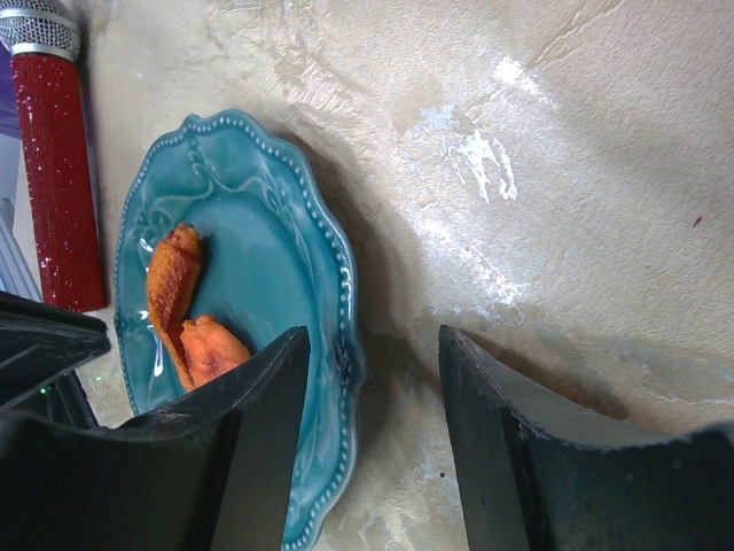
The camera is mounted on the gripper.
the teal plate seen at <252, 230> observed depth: 20 cm
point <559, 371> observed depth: 13 cm
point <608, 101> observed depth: 12 cm
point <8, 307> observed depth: 23 cm
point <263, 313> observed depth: 20 cm
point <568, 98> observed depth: 12 cm
